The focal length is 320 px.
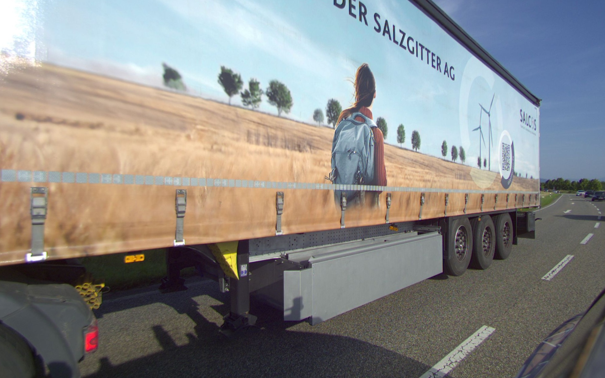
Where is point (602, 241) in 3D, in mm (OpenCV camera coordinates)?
(8718, 1472, 9324)

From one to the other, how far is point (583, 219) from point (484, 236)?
15.2 metres

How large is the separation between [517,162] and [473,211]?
2.92 m

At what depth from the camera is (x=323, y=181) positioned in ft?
8.89

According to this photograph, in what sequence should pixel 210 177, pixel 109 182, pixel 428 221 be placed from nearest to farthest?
pixel 109 182 < pixel 210 177 < pixel 428 221

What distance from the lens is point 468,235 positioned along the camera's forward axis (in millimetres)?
5461

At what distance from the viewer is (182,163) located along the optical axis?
228cm

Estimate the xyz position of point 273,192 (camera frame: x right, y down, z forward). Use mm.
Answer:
(-262, 28, 2849)

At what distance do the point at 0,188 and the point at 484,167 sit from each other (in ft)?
20.7

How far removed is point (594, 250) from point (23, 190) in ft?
35.9

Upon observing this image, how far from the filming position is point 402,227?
4848 mm

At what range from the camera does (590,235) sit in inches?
414

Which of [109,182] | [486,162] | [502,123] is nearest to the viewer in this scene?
[109,182]

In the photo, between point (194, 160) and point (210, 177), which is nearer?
point (210, 177)

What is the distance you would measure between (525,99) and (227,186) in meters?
8.44

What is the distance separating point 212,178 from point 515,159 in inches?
283

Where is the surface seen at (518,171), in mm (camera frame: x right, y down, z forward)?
(4808, -383, 7096)

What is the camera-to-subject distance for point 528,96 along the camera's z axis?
8006mm

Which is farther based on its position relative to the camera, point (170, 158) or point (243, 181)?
point (243, 181)

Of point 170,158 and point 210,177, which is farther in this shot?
point 170,158

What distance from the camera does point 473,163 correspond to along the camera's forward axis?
17.5ft

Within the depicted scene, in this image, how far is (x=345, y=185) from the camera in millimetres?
2869

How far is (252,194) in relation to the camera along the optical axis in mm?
2848
